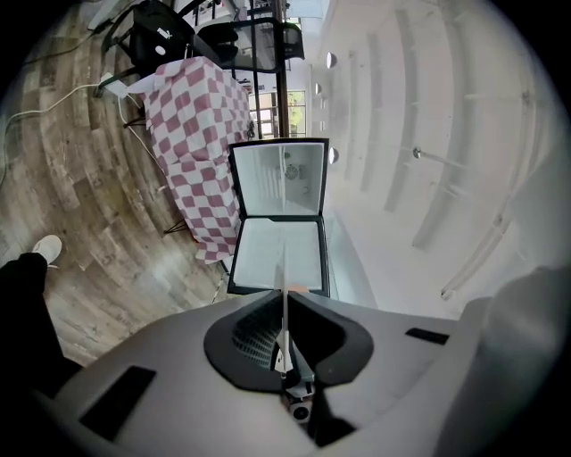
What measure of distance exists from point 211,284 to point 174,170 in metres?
1.564

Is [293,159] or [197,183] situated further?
[293,159]

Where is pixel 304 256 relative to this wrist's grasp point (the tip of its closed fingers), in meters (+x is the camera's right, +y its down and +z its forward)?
(0.081, 0.090, 0.504)

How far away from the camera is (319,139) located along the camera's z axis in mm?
516

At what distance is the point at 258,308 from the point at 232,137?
0.787 metres

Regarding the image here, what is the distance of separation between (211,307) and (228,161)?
690 millimetres

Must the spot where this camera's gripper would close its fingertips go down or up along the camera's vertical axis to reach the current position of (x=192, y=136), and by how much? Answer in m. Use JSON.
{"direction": "up", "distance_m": 0.434}

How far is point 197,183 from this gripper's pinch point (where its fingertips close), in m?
0.675

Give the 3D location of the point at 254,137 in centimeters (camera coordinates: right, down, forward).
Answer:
(-23.0, -66.4, 88.4)

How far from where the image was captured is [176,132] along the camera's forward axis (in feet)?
1.384

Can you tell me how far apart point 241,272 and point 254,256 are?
0.316ft

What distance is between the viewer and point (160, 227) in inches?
33.22

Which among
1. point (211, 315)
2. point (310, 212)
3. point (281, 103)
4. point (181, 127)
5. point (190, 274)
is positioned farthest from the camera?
point (190, 274)

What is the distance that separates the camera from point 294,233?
678mm

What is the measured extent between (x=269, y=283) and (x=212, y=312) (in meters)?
0.521

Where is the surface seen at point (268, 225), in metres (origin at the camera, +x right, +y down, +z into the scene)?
(-0.088, -0.003, 0.704)

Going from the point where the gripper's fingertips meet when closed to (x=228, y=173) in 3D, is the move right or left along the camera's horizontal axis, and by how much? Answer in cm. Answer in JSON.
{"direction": "left", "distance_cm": 29.0}

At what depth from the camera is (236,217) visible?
732 mm

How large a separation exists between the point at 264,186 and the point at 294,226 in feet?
1.183

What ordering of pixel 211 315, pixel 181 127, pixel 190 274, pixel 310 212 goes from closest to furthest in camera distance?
pixel 211 315 → pixel 181 127 → pixel 310 212 → pixel 190 274

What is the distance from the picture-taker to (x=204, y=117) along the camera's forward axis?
39.8cm

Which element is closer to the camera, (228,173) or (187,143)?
(187,143)

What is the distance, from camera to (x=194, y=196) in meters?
0.607

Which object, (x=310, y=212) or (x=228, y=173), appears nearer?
(x=228, y=173)

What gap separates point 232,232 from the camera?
0.724 metres

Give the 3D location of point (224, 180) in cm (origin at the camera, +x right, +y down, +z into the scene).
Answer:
(-28.8, -21.3, 58.4)

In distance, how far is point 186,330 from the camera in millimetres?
47
